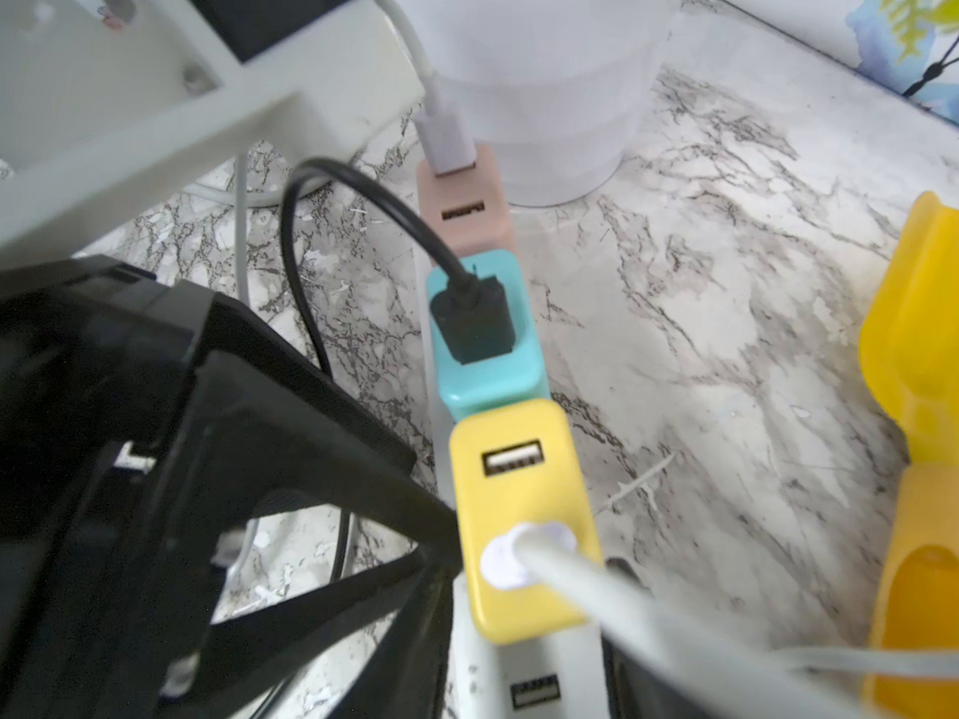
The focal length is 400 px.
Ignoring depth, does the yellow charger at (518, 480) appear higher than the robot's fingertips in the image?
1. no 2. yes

2

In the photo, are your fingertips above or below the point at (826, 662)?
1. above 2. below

1

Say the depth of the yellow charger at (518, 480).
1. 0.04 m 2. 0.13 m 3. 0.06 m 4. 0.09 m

4

